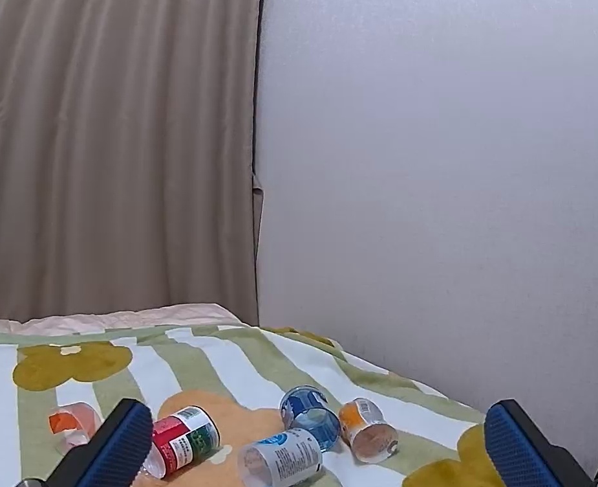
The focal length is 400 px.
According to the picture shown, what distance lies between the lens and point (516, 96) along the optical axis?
2.063ft

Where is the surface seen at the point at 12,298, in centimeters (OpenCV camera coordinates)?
(-91.7, 14.7, 102.2)

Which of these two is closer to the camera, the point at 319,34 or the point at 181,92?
the point at 319,34

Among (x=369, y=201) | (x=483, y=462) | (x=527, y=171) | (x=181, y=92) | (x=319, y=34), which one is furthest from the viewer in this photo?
(x=181, y=92)

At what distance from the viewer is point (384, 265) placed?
92.2 centimetres

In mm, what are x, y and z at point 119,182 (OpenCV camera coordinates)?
(-573, -207, 1175)

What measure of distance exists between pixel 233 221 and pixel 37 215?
0.674 metres

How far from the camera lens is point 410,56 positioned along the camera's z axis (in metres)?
0.823

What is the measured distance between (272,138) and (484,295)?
0.855 meters

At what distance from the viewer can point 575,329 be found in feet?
1.804

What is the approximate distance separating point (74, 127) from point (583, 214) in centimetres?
132.6

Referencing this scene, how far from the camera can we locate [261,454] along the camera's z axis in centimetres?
34.3

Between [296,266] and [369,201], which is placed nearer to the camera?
[369,201]

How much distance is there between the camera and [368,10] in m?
0.919

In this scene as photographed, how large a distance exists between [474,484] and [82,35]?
1481mm

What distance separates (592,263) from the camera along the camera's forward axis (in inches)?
20.78

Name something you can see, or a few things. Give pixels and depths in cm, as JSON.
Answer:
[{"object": "orange-labelled cup", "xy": [75, 421], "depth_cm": 40.7}, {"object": "dark blue cup", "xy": [309, 416], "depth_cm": 45.3}, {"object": "red-and-green cup", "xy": [179, 440], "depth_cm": 39.5}, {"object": "white-and-blue cup", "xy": [284, 461], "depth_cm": 34.6}, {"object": "small orange cup", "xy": [367, 429], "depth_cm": 43.6}]

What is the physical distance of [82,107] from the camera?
1.073 metres
